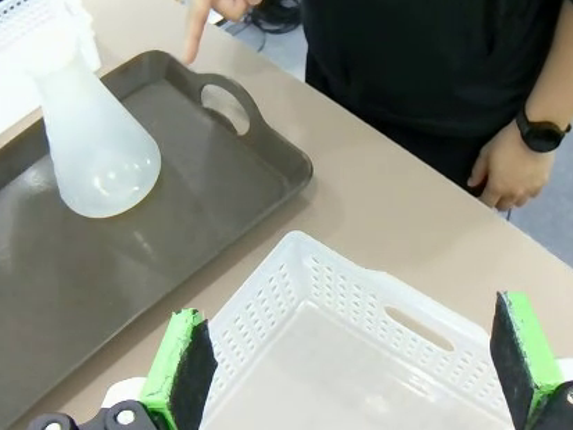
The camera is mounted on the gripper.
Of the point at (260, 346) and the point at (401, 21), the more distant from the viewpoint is the point at (401, 21).
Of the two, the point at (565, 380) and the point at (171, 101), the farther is the point at (171, 101).
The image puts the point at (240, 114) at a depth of 52.1 centimetres.
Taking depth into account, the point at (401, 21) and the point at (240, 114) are 19.0 centimetres apart.
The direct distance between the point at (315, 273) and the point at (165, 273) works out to 14.0 centimetres.
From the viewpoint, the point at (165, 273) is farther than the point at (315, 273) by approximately 6.4 centimetres.
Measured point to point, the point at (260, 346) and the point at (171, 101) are 30.4 centimetres apart.
